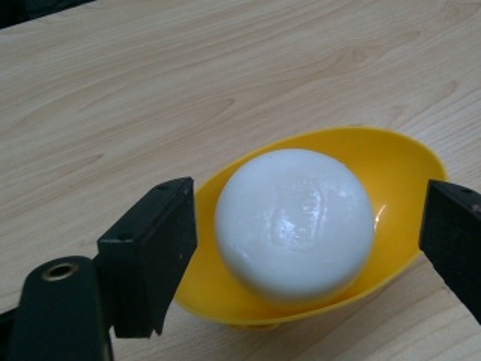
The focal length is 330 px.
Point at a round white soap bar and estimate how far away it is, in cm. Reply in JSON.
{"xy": [295, 217], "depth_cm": 12.5}
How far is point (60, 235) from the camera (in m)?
0.20
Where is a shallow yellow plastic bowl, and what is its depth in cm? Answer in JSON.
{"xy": [393, 163], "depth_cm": 15.7}
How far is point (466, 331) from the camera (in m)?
0.16
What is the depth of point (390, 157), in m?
0.16
